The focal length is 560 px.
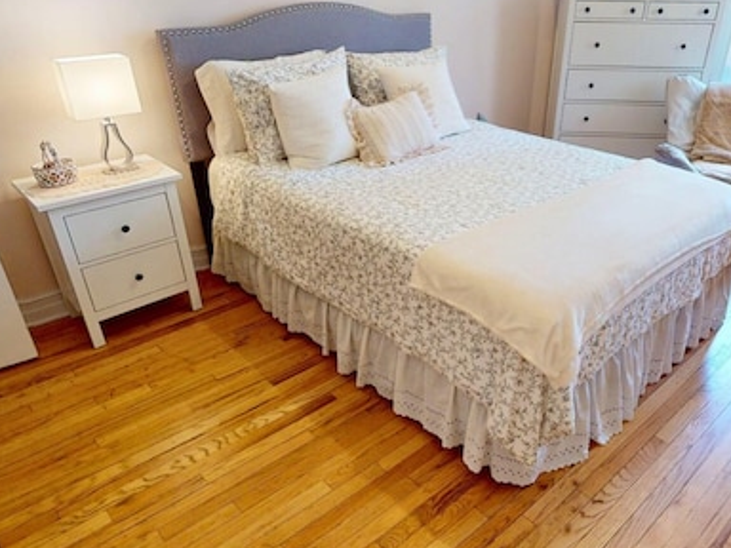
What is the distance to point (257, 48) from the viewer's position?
108 inches

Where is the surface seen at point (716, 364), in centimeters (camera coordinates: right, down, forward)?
(145, 37, 214)

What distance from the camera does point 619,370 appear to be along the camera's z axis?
5.92ft

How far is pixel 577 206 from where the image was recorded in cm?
186

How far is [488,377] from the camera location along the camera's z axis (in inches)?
62.0

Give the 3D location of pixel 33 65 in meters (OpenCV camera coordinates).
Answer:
(-1.29, -0.81, 2.36)

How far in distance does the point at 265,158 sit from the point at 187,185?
605 mm

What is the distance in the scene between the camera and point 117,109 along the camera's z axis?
226 centimetres

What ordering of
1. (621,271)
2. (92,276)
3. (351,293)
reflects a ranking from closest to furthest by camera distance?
(621,271) < (351,293) < (92,276)

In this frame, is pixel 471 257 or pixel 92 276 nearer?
pixel 471 257

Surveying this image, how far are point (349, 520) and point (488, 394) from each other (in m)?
0.56

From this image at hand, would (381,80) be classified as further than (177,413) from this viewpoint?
Yes

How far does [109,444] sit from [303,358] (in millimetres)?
750

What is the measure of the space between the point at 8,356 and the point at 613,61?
148 inches

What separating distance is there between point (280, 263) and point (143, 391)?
2.33ft

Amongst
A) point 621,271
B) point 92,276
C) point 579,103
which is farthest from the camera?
point 579,103

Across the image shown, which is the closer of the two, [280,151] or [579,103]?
[280,151]

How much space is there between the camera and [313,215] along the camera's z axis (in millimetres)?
2087

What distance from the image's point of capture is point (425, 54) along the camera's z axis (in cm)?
296

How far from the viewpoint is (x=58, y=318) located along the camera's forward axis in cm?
272

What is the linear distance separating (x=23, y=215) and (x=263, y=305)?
3.45 ft

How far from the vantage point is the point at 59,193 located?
2258mm

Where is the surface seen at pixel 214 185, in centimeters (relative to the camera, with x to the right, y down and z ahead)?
(-68, -41, 267)
